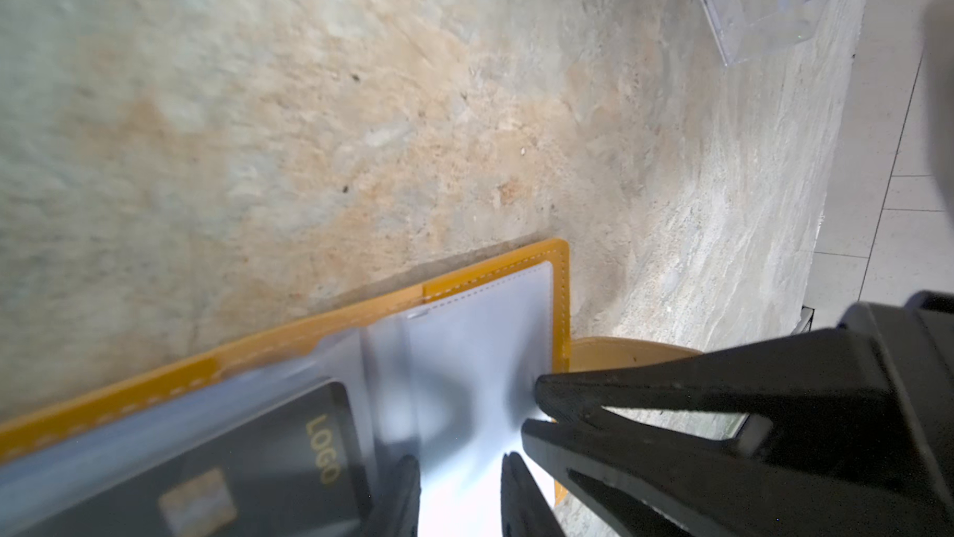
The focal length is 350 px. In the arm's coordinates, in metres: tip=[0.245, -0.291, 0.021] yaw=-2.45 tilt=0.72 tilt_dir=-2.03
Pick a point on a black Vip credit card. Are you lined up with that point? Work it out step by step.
Black Vip credit card: at (259, 498)
Spot straight below the gripper: (447, 451)
Offset right in the image ≈ -0.046 m
Offset up in the image ≈ 0.016 m, after correcting for the viewing angle (in raw pixels, the point is below the landing spot)
Image right, in the arm's axes = (cos(yaw), sin(yaw)) = (cos(-2.45), sin(-2.45)) = (-0.770, -0.638)
Image up, in the arm's axes = (-sin(yaw), cos(yaw)) = (0.638, -0.770)
Move = offset right × image right + offset up × image up = -0.046 × (-0.770, -0.638) + 0.016 × (0.638, -0.770) = (0.046, 0.017) m
Goal = tip + move = (0.245, -0.291) + (0.046, 0.017) = (0.291, -0.274) m
Length of the move = √(0.046² + 0.017²) = 0.049 m
Lined up (within 0.02 m)? 0.049 ≥ 0.02, so no
